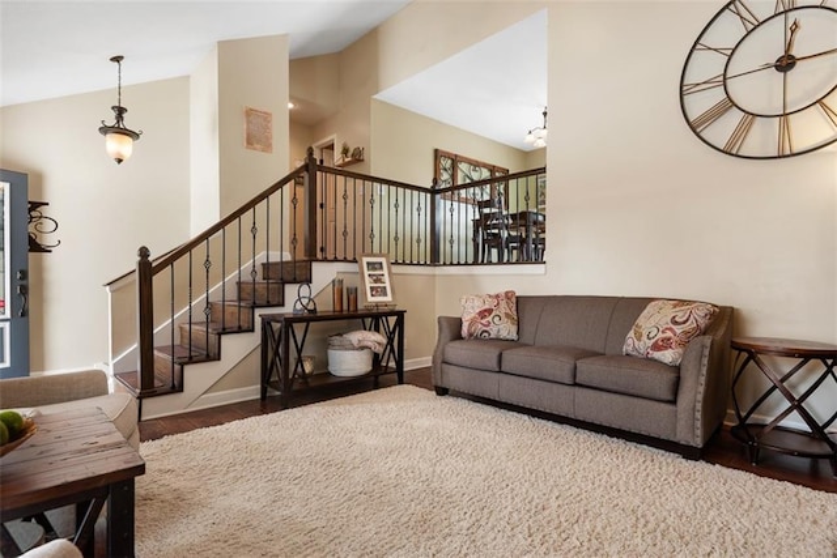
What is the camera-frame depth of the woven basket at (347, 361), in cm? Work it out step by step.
Edge pixels: (327, 363), (372, 363)
True size across the line of sight ≈ 41.5 cm
Size in the image = 372 - 327 = 45 px
Focal length ≈ 430 px
Distance = focal length · true size / size in the image = 430 · 41.5 / 45 = 396.6 cm
